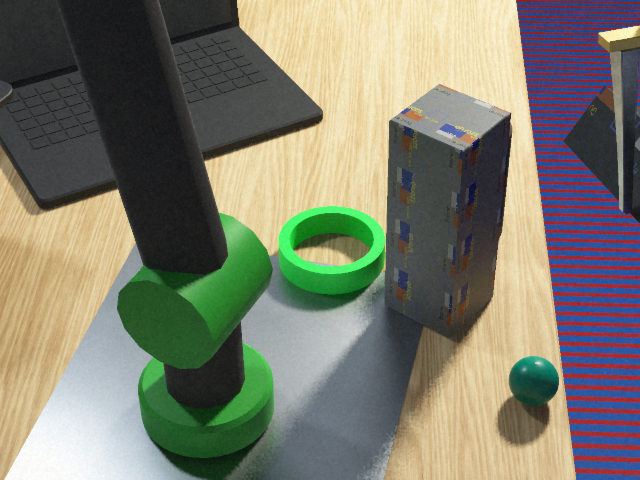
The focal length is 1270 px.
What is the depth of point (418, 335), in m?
1.077
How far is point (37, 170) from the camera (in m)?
1.248
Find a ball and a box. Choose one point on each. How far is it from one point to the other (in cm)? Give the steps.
Ball: at (533, 381), depth ≈ 98.7 cm
Box: at (444, 207), depth ≈ 99.3 cm
Offset in the image plane ≈ 15.2 cm
Depth offset = 99.3 − 98.7 = 0.6 cm
Total distance = √(offset in the image plane² + depth offset²) = √(15.2² + 0.6²) = 15.2 cm
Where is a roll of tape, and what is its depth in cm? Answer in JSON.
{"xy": [331, 274], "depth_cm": 110.4}
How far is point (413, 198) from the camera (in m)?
1.011
